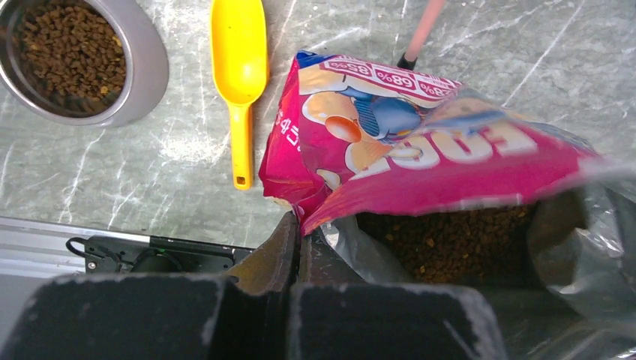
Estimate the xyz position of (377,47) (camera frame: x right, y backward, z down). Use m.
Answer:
(0.072, -0.385, -0.161)

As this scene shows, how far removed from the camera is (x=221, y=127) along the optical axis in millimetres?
405

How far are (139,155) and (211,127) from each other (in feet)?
0.329

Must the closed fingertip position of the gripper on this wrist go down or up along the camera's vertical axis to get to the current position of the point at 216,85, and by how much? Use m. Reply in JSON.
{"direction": "up", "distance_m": 0.122}

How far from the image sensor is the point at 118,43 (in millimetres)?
339

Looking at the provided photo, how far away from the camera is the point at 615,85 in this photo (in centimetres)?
42.1

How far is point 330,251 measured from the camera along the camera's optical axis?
0.098 meters

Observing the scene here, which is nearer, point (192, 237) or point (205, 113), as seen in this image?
point (205, 113)

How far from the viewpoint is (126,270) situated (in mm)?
439

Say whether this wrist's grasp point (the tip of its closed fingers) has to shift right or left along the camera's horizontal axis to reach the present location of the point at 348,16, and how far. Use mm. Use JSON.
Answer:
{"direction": "right", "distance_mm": 42}

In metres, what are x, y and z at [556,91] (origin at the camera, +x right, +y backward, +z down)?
(0.313, -0.419, -0.118)

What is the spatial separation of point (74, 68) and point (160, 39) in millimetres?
93

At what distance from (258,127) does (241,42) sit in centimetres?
10.3

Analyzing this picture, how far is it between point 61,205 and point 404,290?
0.524 metres

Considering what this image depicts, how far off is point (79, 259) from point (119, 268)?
0.201ft

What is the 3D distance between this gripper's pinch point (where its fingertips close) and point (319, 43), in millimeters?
292

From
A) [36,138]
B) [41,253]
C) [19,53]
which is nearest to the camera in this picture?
[19,53]

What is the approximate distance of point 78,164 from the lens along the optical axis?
1.338ft

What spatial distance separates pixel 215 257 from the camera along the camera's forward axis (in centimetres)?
45.7

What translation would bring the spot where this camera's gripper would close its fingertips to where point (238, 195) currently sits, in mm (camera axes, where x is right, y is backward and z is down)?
(-101, -289, 0)

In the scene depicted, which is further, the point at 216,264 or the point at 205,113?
the point at 216,264

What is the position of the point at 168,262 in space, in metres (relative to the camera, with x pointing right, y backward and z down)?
(-0.202, -0.438, 0.110)

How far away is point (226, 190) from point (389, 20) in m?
0.293

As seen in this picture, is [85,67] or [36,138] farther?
[36,138]

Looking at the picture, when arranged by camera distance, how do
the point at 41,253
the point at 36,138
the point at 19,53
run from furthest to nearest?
the point at 41,253 > the point at 36,138 > the point at 19,53

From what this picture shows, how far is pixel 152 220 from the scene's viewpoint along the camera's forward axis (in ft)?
1.449

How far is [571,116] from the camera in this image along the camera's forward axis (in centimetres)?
43.2
